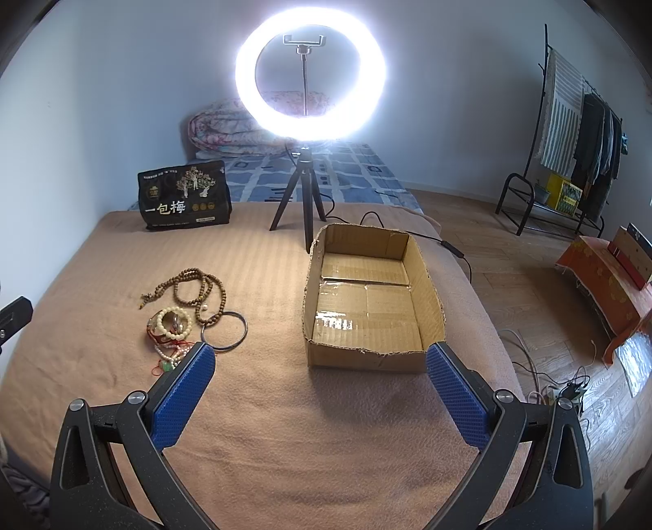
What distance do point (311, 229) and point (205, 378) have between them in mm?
423

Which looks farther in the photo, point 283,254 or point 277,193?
point 277,193

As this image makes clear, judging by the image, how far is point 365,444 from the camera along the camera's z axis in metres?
0.226

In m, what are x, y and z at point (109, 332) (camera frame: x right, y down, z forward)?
(-0.356, 0.102, 0.300)

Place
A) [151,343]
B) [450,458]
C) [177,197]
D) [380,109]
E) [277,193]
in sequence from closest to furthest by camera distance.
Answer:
1. [450,458]
2. [151,343]
3. [177,197]
4. [277,193]
5. [380,109]

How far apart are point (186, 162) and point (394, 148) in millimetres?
1349

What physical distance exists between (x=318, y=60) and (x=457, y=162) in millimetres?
1242

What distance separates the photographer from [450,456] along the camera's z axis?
0.669 ft

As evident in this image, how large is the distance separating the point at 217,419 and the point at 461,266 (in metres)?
1.127

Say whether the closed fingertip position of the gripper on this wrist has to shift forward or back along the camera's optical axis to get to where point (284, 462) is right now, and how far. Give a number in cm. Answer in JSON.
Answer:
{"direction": "forward", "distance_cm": 7.7}

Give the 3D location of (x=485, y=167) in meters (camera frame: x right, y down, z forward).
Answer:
(1.332, -0.833, 1.577)

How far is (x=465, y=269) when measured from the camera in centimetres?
102.1

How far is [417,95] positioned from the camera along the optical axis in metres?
1.304

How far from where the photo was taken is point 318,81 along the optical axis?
124.8cm

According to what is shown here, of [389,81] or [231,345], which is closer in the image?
[231,345]

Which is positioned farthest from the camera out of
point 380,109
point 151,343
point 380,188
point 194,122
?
point 380,109

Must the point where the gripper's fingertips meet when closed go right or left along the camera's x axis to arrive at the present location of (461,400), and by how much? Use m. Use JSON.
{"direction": "right", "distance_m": 0.049}

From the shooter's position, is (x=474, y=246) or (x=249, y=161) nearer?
(x=249, y=161)

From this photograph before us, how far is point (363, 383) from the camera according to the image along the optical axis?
0.287m

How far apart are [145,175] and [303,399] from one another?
0.591m

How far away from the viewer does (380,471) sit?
19.9 centimetres

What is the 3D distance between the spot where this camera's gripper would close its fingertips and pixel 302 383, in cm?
18.6

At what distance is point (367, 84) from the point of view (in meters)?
0.328

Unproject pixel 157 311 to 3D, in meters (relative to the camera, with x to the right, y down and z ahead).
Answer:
(-0.272, 0.067, 0.352)

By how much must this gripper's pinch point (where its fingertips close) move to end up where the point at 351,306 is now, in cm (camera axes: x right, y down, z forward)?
(4.5, 1.8, 25.1)

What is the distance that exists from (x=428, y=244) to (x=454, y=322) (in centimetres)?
23.9

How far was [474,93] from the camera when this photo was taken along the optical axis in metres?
1.221
